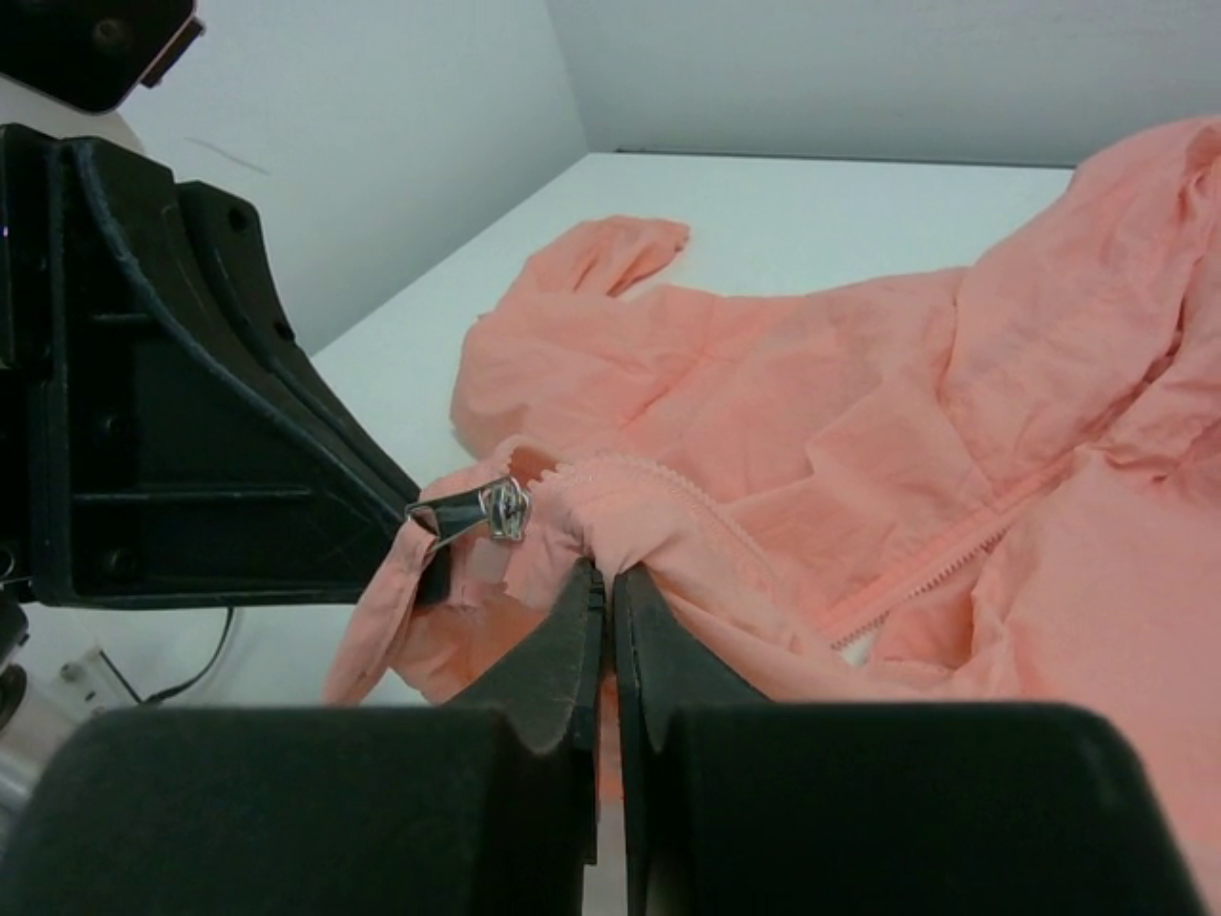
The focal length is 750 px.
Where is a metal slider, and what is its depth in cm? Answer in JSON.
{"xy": [498, 504], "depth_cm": 16.3}
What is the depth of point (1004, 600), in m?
0.300
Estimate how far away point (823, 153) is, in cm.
79.0
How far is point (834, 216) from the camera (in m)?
0.626
